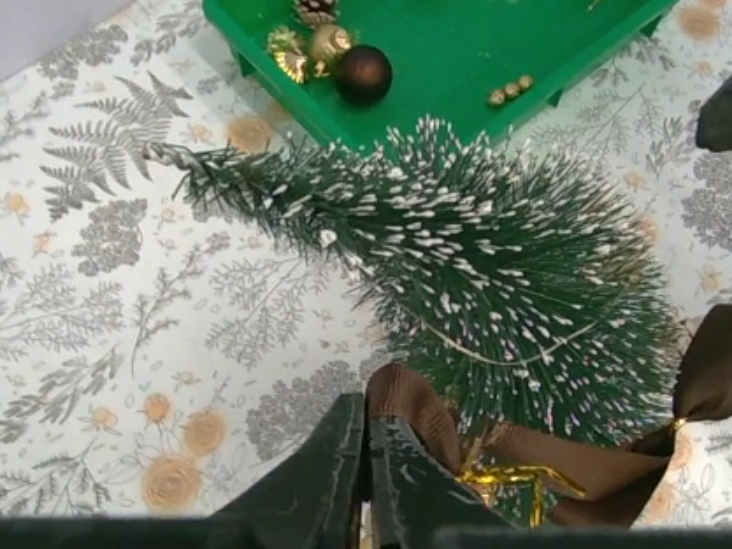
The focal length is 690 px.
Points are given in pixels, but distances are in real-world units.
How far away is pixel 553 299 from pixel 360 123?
44.3cm

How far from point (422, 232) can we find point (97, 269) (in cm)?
44.1

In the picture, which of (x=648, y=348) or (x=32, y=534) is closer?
(x=32, y=534)

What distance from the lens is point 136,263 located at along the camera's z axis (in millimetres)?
527

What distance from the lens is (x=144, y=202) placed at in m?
0.551

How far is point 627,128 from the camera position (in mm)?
595

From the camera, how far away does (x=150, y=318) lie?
0.510 meters

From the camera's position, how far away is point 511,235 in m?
0.152

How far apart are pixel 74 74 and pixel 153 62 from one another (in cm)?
6.8

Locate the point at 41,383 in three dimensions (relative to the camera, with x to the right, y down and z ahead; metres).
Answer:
(-0.232, 0.078, 0.486)

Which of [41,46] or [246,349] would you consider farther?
[41,46]

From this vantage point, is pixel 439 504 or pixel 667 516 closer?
pixel 439 504

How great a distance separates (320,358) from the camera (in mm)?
500

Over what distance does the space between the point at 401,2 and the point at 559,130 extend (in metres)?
0.189

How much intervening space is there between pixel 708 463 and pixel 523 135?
0.977 feet

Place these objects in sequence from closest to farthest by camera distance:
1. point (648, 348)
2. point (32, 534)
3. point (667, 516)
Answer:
point (32, 534) → point (648, 348) → point (667, 516)

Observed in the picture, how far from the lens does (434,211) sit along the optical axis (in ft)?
0.463

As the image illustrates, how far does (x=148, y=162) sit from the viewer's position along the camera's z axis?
56.6 centimetres

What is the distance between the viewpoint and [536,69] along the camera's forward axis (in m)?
0.612

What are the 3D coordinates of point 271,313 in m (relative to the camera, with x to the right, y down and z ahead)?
(-0.071, 0.029, 0.514)

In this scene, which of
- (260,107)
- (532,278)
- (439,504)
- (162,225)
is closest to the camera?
(439,504)

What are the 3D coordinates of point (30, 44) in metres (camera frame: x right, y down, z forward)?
(-0.284, -0.194, 0.593)

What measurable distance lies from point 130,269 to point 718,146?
1.434 ft
